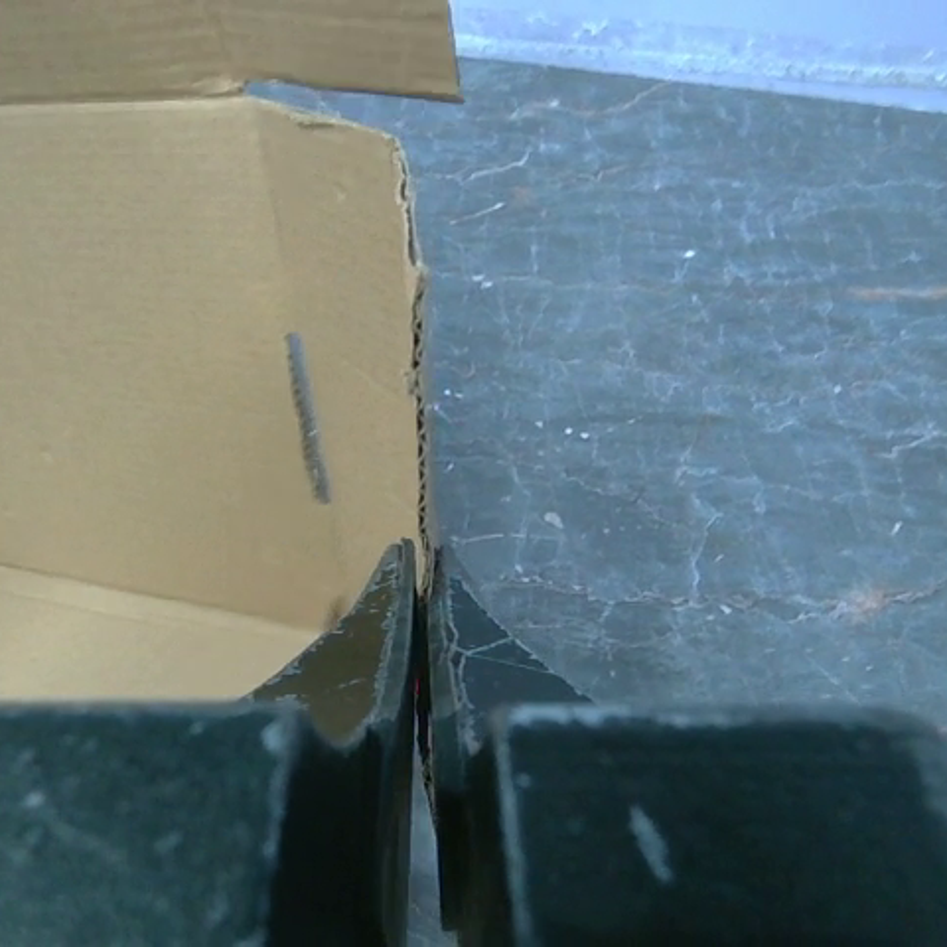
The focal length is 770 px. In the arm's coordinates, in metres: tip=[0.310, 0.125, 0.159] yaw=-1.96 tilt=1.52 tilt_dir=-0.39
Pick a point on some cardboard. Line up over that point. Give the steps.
Cardboard: pixel (70, 245)
Going straight down, the gripper lands at: (469, 772)
Gap right in the picture ~ -0.097 m
Gap up in the picture ~ 0.101 m
Picture right, in the arm's axes = (cos(yaw), sin(yaw)) = (cos(-1.96), sin(-1.96)) = (-0.379, -0.925)
Picture up, in the arm's axes = (-sin(yaw), cos(yaw)) = (0.925, -0.379)
Move = gap right * picture right + gap up * picture up = -0.097 * (-0.379, -0.925) + 0.101 * (0.925, -0.379) = (0.130, 0.051) m
Target = tip + move = (0.310, 0.125) + (0.130, 0.051) = (0.440, 0.176) m
Distance to move = sqrt(0.130**2 + 0.051**2) = 0.140 m
Already lined up (within 0.02 m)? 0.140 >= 0.02, so no
